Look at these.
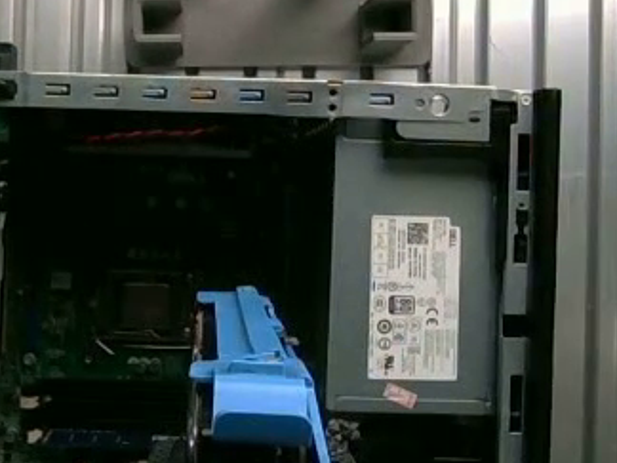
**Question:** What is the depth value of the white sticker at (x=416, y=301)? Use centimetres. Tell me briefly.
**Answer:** Estimated at 37.1 cm.

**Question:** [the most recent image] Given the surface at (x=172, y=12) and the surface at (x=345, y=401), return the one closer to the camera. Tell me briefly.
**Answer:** The surface at (x=345, y=401), it seems.

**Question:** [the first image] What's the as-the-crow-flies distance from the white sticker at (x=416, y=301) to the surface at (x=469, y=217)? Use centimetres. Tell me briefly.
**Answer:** Close to 4.7 cm.

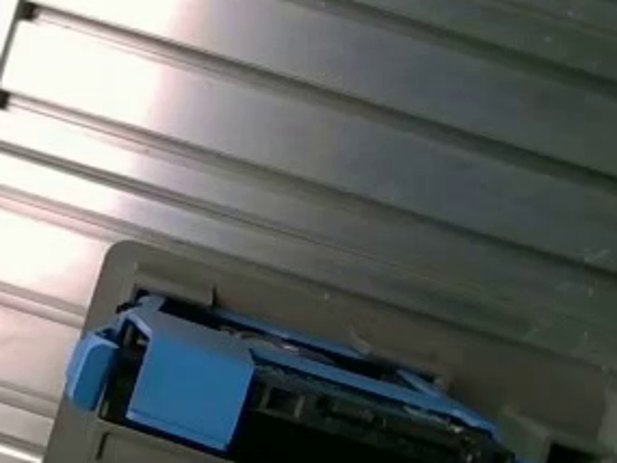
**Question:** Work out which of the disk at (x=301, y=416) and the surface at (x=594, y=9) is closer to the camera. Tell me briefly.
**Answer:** Looks like the disk at (x=301, y=416).

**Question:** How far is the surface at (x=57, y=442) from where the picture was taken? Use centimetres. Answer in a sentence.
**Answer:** It's 34.6 cm away.

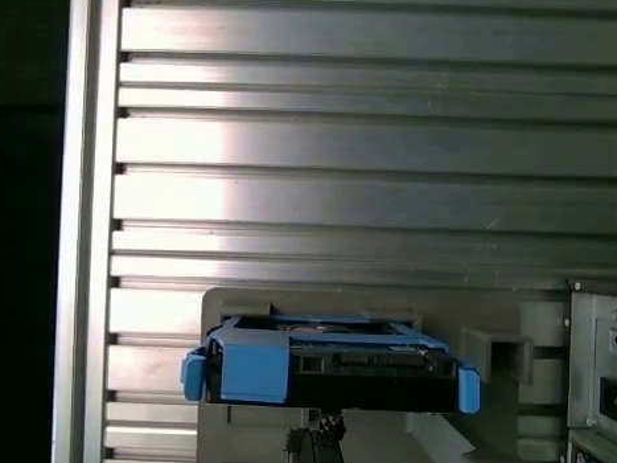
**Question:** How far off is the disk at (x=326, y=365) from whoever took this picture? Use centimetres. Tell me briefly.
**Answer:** Close to 20.7 cm.

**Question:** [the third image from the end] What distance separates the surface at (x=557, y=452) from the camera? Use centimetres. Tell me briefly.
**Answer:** Maybe 55.3 cm.

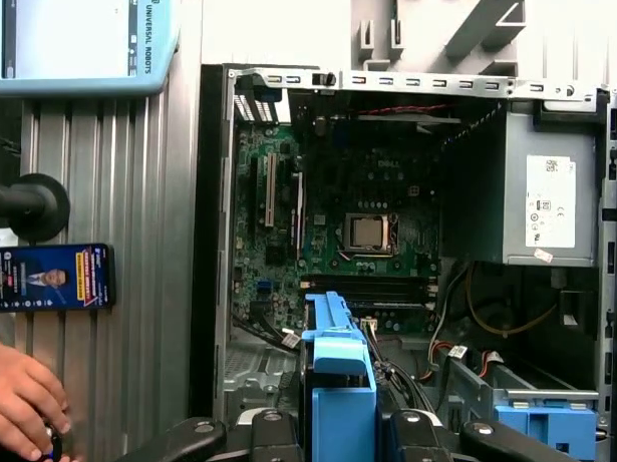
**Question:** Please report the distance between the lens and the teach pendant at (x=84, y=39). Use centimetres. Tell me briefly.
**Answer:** Close to 46.0 cm.

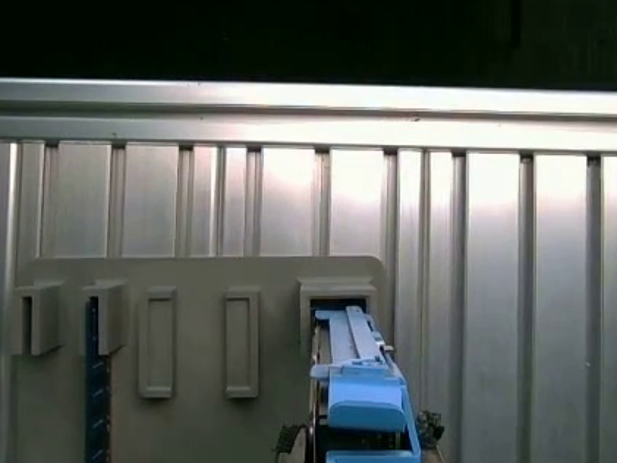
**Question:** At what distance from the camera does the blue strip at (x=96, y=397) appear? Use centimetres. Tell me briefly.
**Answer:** Somewhere near 30.9 cm.

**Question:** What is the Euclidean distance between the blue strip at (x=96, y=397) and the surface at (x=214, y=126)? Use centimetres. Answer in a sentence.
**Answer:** It's about 16.0 cm.

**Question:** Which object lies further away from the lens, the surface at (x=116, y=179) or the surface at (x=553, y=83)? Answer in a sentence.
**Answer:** The surface at (x=553, y=83) is further away.

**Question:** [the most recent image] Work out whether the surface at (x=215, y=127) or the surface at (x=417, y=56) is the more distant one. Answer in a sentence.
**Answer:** It's the surface at (x=417, y=56).

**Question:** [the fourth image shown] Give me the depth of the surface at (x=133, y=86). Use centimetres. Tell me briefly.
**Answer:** 45.3 cm from the camera.

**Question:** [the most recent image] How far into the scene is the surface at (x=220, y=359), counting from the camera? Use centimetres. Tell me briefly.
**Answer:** 32.4 cm from the camera.

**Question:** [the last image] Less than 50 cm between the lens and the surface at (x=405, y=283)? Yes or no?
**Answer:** yes

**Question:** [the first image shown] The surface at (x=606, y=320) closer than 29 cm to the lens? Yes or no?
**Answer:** no

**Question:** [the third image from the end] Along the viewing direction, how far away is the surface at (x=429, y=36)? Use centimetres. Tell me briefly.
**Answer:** Looks like 37.4 cm.

